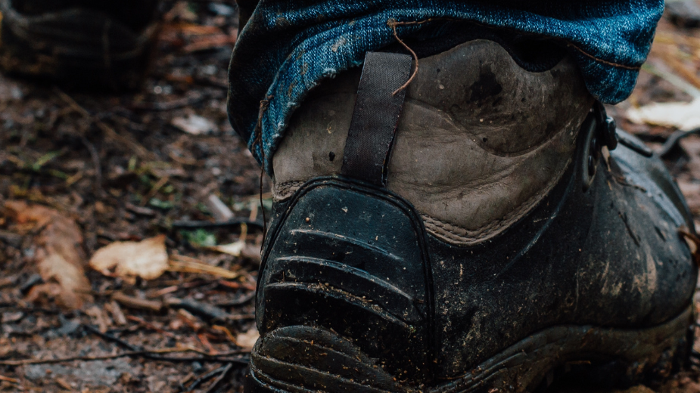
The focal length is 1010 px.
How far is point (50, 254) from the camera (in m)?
1.66
